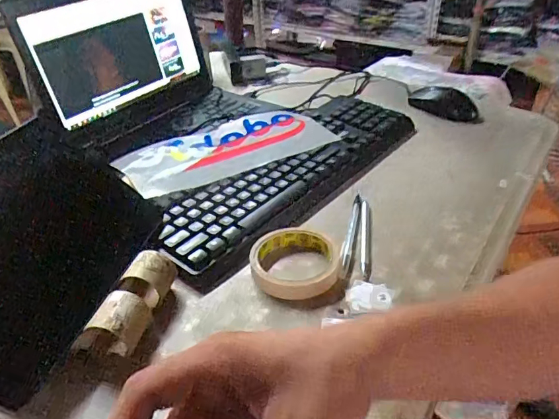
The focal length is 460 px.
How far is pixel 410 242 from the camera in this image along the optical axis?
0.52m

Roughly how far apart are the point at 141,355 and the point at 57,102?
411 millimetres

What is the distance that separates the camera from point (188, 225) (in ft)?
1.67

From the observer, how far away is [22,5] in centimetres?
55.8

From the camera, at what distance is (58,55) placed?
23.64 inches

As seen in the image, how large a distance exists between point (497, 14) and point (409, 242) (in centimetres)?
243.4

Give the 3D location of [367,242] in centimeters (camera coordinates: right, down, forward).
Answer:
(9.6, 3.6, 51.1)

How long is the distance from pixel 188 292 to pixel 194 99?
0.41 meters

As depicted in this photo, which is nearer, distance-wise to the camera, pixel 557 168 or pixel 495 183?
pixel 495 183

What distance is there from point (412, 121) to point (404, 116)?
0.02 m

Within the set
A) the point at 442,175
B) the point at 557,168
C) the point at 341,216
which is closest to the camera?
the point at 341,216

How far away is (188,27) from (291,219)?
0.41m

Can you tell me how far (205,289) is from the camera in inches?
18.29

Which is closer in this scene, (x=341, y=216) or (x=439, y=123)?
(x=341, y=216)

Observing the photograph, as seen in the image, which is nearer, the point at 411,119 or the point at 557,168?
the point at 411,119

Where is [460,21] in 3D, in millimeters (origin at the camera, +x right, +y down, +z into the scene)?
(944, -977, 2473)

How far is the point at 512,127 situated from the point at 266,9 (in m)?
2.11

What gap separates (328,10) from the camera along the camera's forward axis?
107.07 inches

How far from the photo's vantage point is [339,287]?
46.0 cm

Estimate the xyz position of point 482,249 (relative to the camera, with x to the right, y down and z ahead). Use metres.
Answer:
(0.218, 0.043, 0.504)

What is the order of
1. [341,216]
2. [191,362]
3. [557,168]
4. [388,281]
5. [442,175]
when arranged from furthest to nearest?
[557,168] → [442,175] → [341,216] → [388,281] → [191,362]

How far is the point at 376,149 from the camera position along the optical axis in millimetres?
672

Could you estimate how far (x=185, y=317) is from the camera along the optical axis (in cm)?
43.3
